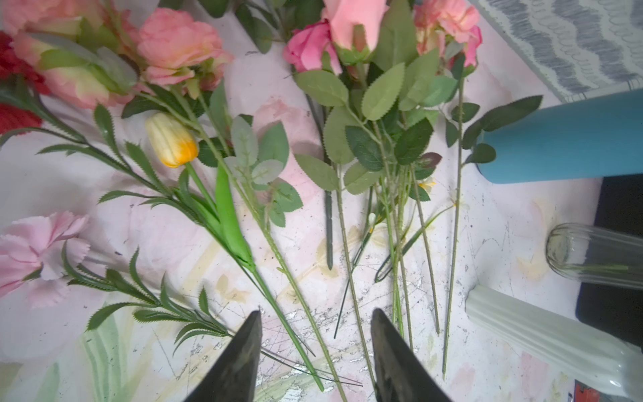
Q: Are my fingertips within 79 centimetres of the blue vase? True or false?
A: true
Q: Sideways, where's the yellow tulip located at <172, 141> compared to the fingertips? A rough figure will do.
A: left 12 centimetres
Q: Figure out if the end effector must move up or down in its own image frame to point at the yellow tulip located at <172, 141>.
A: up
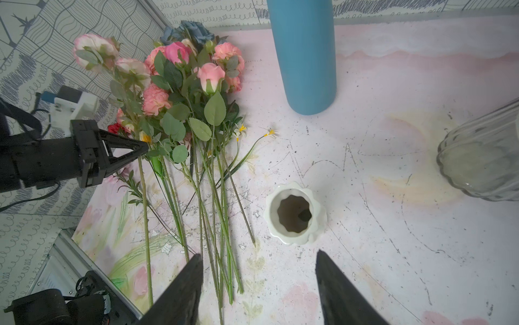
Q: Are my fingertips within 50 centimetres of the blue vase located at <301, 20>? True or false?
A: true
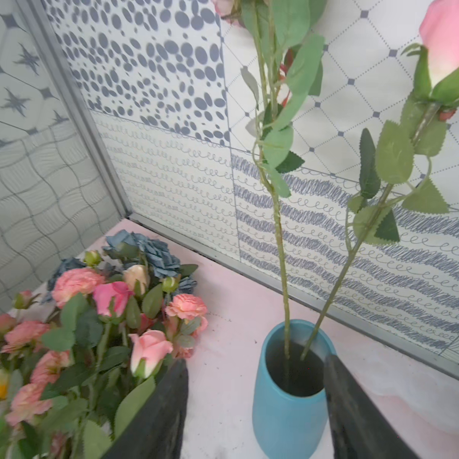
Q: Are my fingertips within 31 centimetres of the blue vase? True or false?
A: true
